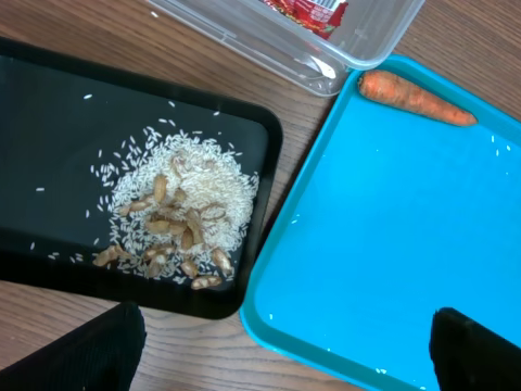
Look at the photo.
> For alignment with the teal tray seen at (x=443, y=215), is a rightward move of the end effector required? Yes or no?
yes
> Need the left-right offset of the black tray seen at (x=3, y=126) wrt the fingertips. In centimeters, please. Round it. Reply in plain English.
Taken left-right from the claw, the black tray seen at (x=3, y=126) is located 25 cm to the left.
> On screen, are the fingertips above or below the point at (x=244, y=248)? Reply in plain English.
The fingertips appear below the point at (x=244, y=248) in the picture.
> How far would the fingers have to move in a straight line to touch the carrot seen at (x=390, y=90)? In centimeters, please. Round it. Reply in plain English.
Distance from the claw tips to the carrot seen at (x=390, y=90) is estimated at 26 cm.
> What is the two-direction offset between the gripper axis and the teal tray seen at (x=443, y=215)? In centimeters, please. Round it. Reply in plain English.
In the gripper frame, pointing the fingers straight at the teal tray seen at (x=443, y=215) calls for a shift of 16 cm to the right and 10 cm down.
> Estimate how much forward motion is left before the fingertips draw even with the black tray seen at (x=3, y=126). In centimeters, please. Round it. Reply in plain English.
Along the tool axis, the black tray seen at (x=3, y=126) sits beyond the tool tip by 23 cm.
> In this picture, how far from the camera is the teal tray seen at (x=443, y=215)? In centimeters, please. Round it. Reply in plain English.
The teal tray seen at (x=443, y=215) is at a depth of 36 cm.
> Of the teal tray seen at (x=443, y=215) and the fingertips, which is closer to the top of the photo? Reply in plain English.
The teal tray seen at (x=443, y=215) is closer to the top edge than the fingertips.
